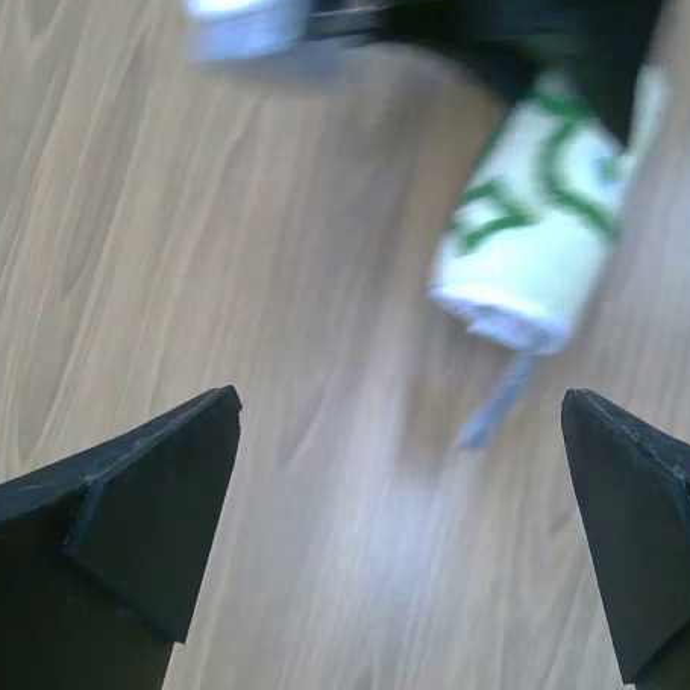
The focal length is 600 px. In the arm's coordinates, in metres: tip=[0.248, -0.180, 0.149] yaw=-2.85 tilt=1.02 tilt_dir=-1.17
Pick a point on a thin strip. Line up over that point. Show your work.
Thin strip: at (487, 410)
Where the gripper would land: (461, 402)
Error right in the picture ≈ 0.012 m
Error up in the picture ≈ -0.004 m
Picture right, in the arm's axes = (cos(yaw), sin(yaw)) = (cos(-2.85), sin(-2.85)) = (-0.958, -0.287)
Picture up, in the arm's axes = (-sin(yaw), cos(yaw)) = (0.287, -0.958)
Move = error right × picture right + error up × picture up = 0.012 × (-0.958, -0.287) + (-0.004) × (0.287, -0.958) = (-0.013, 0.000) m
Goal = tip + move = (0.248, -0.180) + (-0.013, 0.000) = (0.235, -0.180) m
Length of the move = √((-0.013)² + 0.000²) = 0.013 m
Lined up already (within 0.02 m)? 0.013 < 0.02, so yes
